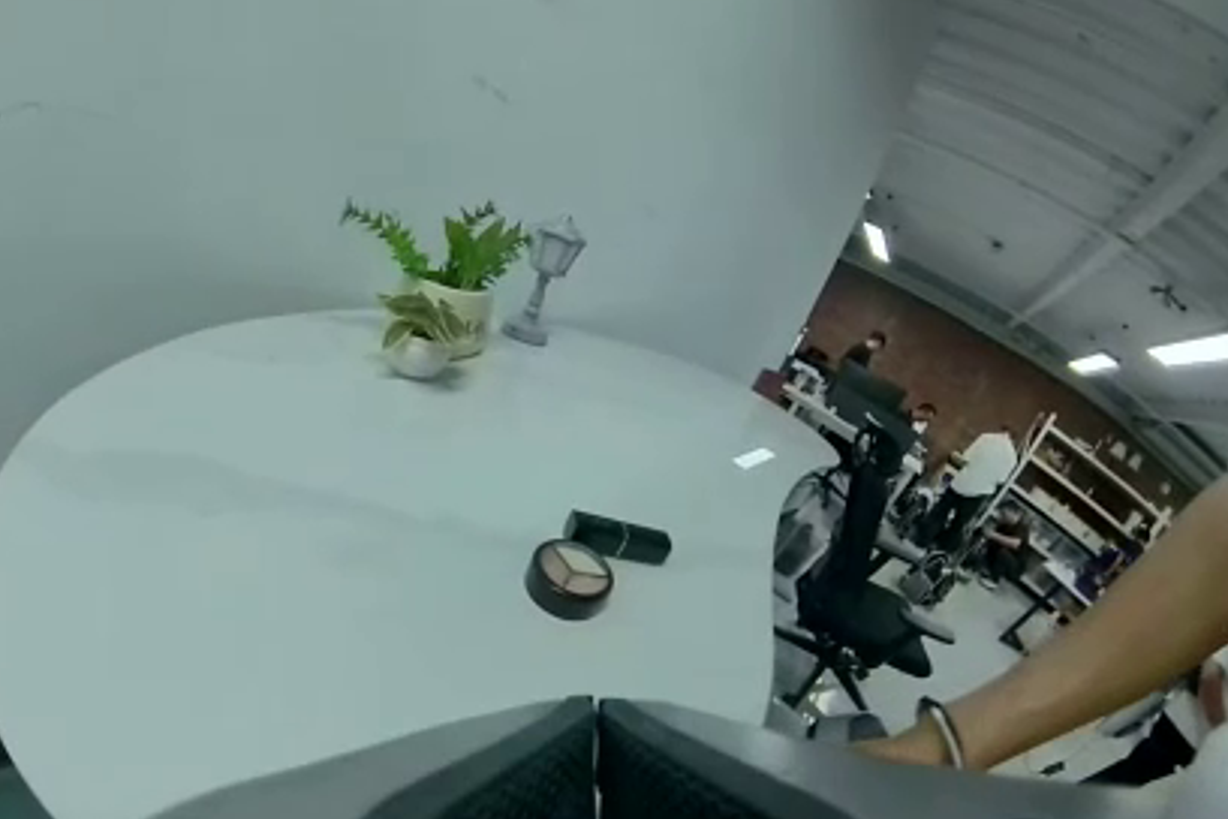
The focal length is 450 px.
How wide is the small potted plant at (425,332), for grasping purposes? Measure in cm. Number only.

7.7

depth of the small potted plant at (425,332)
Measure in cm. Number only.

39.5

